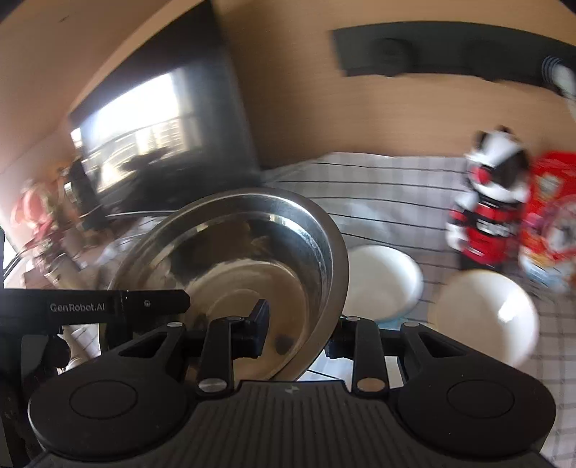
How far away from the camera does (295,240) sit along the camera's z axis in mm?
161

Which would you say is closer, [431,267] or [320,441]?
[320,441]

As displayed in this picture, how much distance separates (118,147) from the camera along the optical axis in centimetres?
60.4

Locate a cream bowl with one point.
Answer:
(486, 316)

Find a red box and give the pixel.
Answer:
[550,208]

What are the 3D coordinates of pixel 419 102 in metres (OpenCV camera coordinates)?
(0.198, -0.217, 0.346)

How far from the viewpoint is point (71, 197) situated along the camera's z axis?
2.610 feet

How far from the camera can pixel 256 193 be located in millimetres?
169

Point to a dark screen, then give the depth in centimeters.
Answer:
[161,122], 48.0 centimeters

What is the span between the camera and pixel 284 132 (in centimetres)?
50.2

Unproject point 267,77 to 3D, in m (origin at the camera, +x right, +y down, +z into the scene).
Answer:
(-0.047, -0.306, 0.435)

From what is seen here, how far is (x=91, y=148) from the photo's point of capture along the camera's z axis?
67.8 centimetres

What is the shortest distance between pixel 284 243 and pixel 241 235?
1.32 inches

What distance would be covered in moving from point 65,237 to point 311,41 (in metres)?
1.08

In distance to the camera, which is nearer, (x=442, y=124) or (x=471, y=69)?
(x=471, y=69)

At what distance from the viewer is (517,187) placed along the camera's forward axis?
9.49 inches

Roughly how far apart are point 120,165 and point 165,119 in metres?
0.30

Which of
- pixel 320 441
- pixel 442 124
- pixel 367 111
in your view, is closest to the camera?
pixel 320 441

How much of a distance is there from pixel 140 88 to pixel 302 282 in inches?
22.53

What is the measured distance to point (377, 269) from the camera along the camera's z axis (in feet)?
1.32
